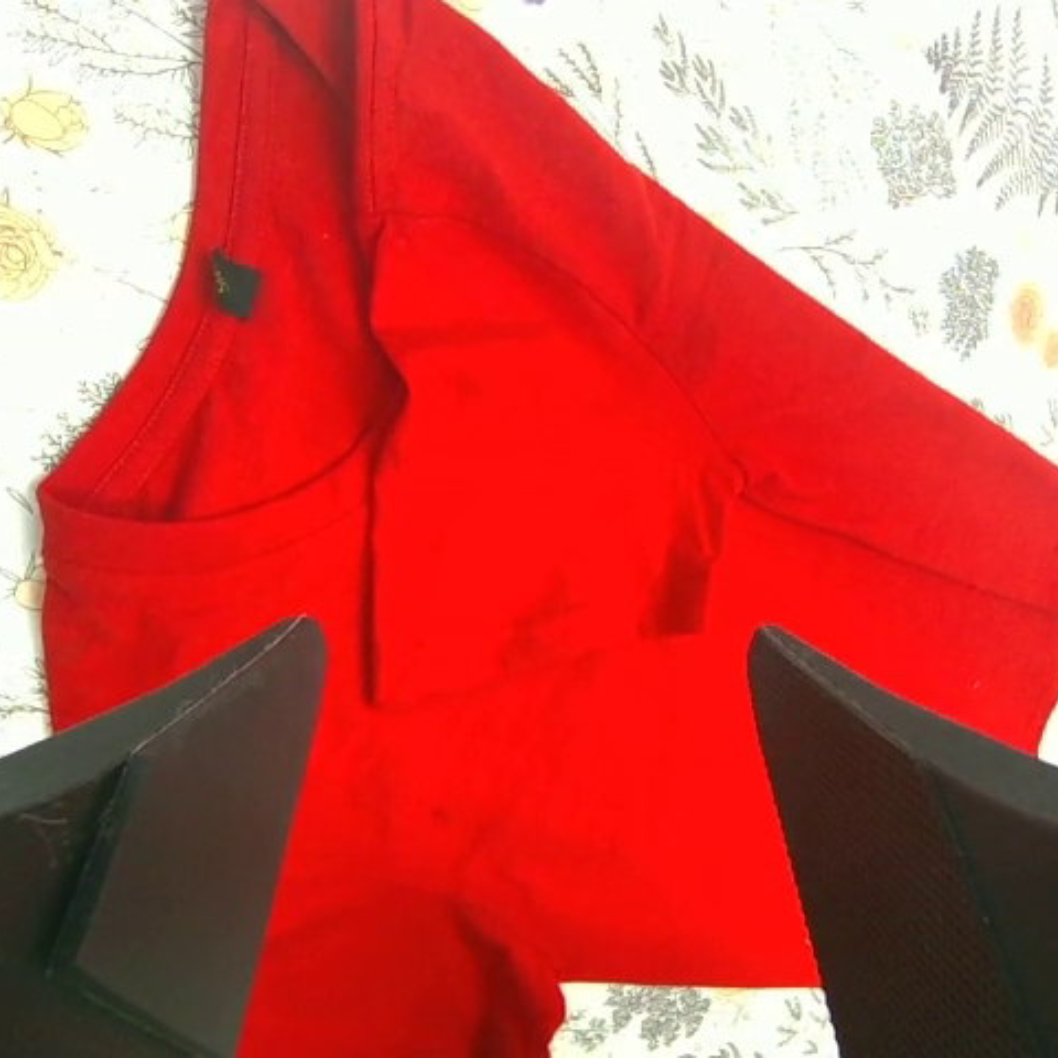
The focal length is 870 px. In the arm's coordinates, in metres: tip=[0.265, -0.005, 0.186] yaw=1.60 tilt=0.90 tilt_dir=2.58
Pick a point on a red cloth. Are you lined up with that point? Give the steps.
Red cloth: pixel (521, 430)
Where the gripper would land if lowered vertically: (252, 522)
Gap right in the image ≈ 0.103 m
Gap up in the image ≈ 0.027 m
Image right, in the arm's axes = (cos(yaw), sin(yaw)) = (cos(1.60), sin(1.60)) = (-0.029, 1.000)
Image up, in the arm's axes = (-sin(yaw), cos(yaw)) = (-1.000, -0.029)
Move = gap right × image right + gap up × image up = 0.103 × (-0.029, 1.000) + 0.027 × (-1.000, -0.029) = (-0.030, 0.102) m
Goal = tip + move = (0.265, -0.005) + (-0.030, 0.102) = (0.235, 0.097) m
Distance to move = √((-0.030)² + 0.102²) = 0.106 m
Lined up (within 0.02 m)? 0.106 ≥ 0.02, so no
